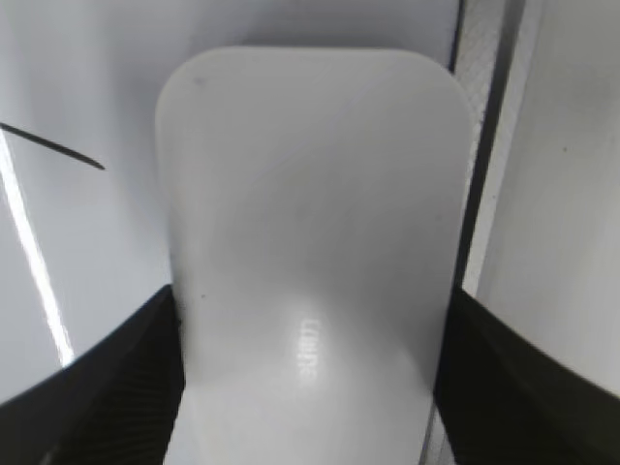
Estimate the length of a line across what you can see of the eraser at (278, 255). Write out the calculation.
True size ≈ 6.2 cm
Endpoints: (170, 255), (455, 255)
Size in pixels = 455 − 170 = 285 px
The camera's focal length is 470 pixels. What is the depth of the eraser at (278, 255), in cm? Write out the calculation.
Distance = focal length × true size ÷ size in pixels = 470 × 6.2 ÷ 285 = 10.2 cm
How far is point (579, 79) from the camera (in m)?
0.12
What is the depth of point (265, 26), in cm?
11.1
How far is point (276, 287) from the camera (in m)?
0.10
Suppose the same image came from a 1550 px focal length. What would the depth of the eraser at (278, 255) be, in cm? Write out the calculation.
Distance = focal length × true size ÷ size in pixels = 1550 × 6.2 ÷ 285 = 33.7 cm
